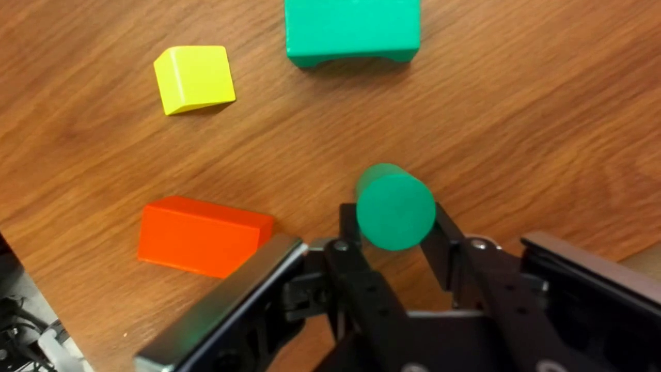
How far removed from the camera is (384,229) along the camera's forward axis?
14.5 cm

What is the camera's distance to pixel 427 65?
19.1 cm

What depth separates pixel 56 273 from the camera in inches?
9.04

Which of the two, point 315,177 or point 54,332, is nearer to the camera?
point 315,177

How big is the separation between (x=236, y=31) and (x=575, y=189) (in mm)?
192

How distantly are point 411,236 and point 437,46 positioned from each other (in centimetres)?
10.4

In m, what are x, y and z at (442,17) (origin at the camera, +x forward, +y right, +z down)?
(0.187, 0.055, -0.084)

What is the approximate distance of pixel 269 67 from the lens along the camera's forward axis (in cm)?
19.9

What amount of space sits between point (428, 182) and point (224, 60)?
12.5 cm

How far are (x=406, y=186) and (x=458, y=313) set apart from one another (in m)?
0.059

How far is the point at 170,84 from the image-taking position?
19.0 cm

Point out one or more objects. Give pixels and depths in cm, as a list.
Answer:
- yellow wedge (195, 78): 18.9 cm

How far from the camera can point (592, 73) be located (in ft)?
0.602

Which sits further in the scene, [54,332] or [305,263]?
[54,332]

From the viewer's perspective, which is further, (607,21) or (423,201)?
(607,21)

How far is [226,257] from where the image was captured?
0.181 m

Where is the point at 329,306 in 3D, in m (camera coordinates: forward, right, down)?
(0.123, -0.001, 0.039)

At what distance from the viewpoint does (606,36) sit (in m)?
0.181
